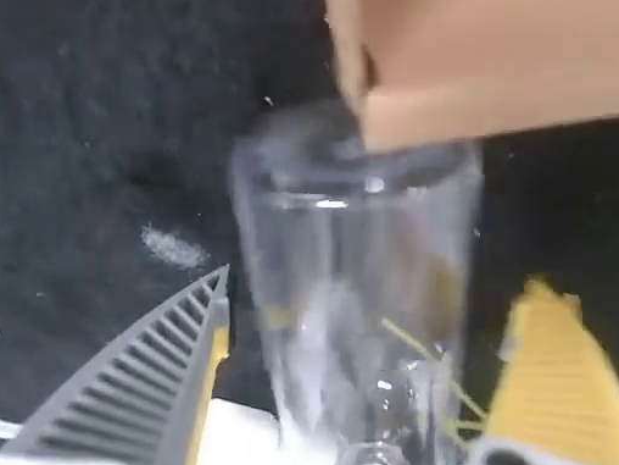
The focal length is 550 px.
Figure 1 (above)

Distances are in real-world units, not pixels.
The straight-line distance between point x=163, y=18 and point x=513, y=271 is 0.102 meters.
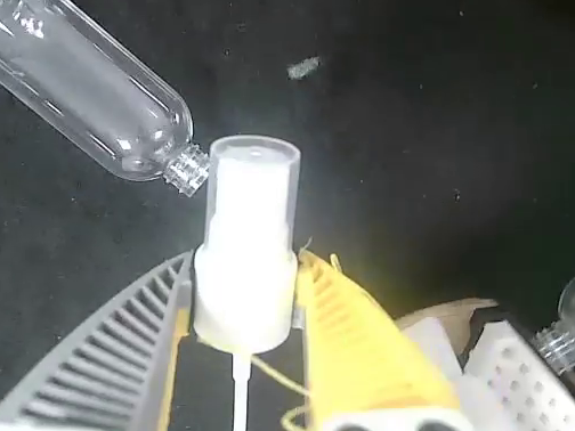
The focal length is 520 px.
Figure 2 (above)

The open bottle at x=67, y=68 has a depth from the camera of 0.209 meters.
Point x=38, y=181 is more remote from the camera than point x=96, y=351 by 0.153 meters.
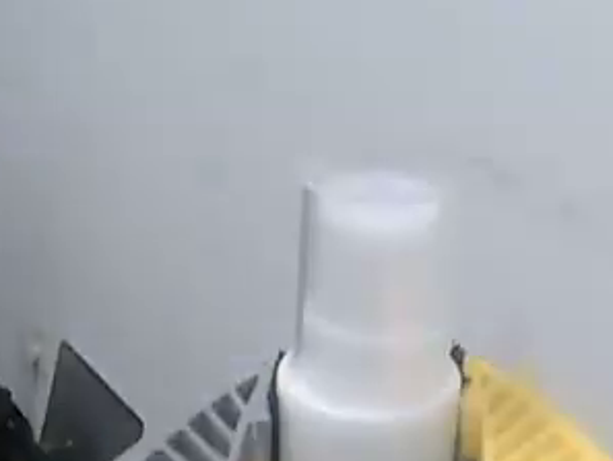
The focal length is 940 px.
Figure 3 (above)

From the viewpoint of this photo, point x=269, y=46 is 0.603 meters away.
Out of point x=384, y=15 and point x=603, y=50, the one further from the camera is point x=384, y=15.
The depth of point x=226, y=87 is 0.637 meters.
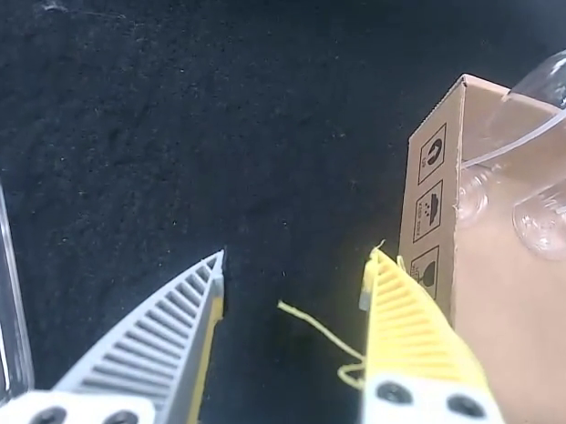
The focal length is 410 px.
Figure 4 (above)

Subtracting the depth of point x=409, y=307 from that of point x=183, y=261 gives 0.072 meters.
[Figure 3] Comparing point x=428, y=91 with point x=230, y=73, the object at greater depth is point x=230, y=73.
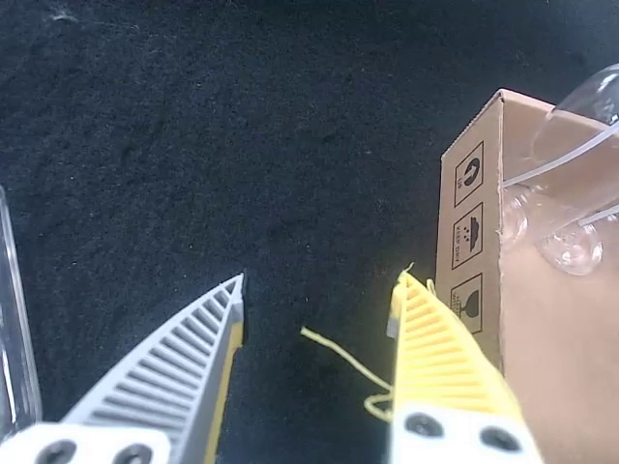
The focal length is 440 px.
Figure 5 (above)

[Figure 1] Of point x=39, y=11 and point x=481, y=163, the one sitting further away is point x=481, y=163.
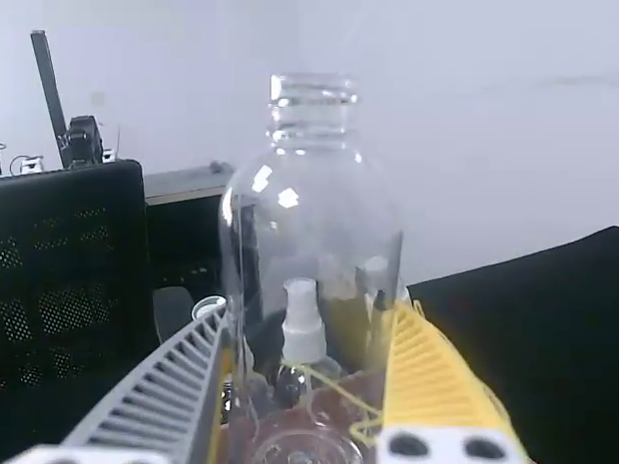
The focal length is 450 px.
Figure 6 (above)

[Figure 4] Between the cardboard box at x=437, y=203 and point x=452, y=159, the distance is 0.020 meters.
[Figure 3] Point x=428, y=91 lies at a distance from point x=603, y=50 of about 0.109 meters.
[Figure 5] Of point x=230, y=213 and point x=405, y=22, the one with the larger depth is point x=405, y=22.
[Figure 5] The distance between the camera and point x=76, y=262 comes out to 0.175 meters.
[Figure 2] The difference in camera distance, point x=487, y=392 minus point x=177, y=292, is 0.129 meters.
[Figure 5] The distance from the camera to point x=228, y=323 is 0.109 meters.
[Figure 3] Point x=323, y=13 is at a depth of 0.567 meters.
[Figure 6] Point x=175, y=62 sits 1.429 meters from the camera.
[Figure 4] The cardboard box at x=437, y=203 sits 0.178 meters from the camera.
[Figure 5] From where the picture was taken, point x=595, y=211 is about 0.225 meters away.
